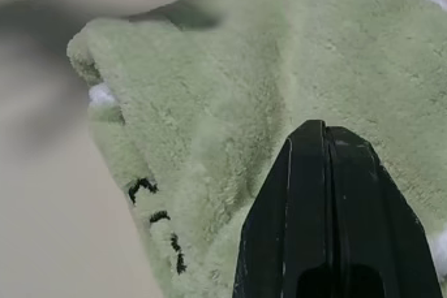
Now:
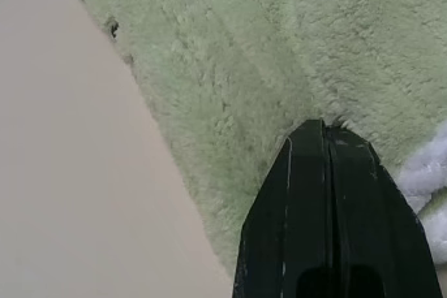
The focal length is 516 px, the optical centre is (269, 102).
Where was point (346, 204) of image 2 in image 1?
on the gripper
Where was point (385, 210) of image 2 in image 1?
on the gripper
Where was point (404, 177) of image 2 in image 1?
out of view
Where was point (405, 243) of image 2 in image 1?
on the gripper
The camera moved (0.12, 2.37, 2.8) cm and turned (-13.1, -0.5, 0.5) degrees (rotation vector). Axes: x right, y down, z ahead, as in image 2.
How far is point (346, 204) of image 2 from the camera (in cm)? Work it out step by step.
Same point in image 1: it moves with the camera, so can't triangulate
Depth ≈ 9.3 cm
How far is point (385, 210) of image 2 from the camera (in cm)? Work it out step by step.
Same point in image 1: it moves with the camera, so can't triangulate
Depth ≈ 9.2 cm
